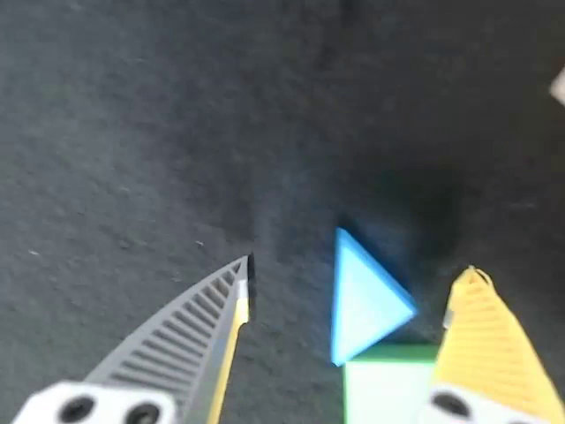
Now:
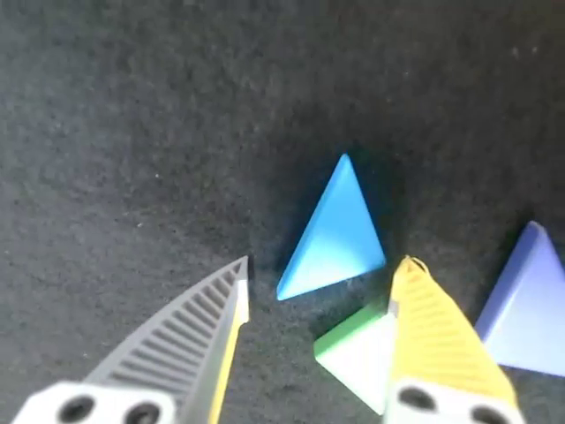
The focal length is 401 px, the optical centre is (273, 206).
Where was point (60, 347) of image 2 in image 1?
[63, 354]
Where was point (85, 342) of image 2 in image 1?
[87, 354]
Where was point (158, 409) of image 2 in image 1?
on the gripper
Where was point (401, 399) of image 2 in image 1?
on the gripper
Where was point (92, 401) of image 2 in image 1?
on the gripper
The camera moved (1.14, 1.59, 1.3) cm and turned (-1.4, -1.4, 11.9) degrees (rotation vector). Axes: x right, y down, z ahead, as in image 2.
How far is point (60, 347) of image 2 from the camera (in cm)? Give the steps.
Same point in image 1: (63, 354)
Lens distortion: small
Corrected for the turn = (63, 354) rotated by (1.4, 1.4, -11.9) degrees = (110, 380)
Parallax in x = 110 - 60 = 50 px
Pixels from centre = 110 - 273 = -163 px
Depth = (focal length * move right - pixels from centre * move ahead) / parallax = (401 * 1.14 - (-163) * 1.3) / 50 = (457.14 - (-211.9)) / 50 = 669.04 / 50 = 13.4 cm
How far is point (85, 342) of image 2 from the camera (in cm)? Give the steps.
Same point in image 1: (87, 354)
Lens distortion: small
Corrected for the turn = (87, 354) rotated by (1.4, 1.4, -11.9) degrees = (133, 375)
Parallax in x = 133 - 85 = 48 px
Pixels from centre = 133 - 273 = -140 px
Depth = (focal length * move right - pixels from centre * move ahead) / parallax = (401 * 1.14 - (-140) * 1.3) / 48 = (457.14 - (-182)) / 48 = 639.14 / 48 = 13.3 cm
